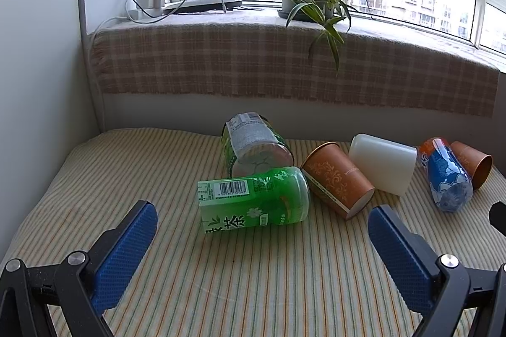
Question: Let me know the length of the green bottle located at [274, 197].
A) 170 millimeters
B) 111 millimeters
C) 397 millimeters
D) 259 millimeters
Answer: B

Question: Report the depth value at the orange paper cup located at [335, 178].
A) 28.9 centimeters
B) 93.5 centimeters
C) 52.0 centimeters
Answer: A

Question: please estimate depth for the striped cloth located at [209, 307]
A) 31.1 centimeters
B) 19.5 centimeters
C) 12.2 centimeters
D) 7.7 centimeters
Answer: B

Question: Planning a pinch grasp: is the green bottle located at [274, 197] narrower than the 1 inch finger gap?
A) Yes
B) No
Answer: B

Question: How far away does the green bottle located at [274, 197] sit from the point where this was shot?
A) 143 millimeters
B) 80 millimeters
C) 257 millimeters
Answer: C

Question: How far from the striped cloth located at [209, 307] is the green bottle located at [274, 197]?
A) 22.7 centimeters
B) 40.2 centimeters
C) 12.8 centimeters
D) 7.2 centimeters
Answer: C

